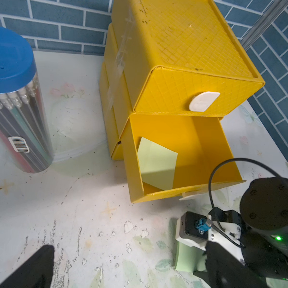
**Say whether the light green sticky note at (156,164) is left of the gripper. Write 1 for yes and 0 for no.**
0

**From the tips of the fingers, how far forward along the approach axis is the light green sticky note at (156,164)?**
Around 192 mm.

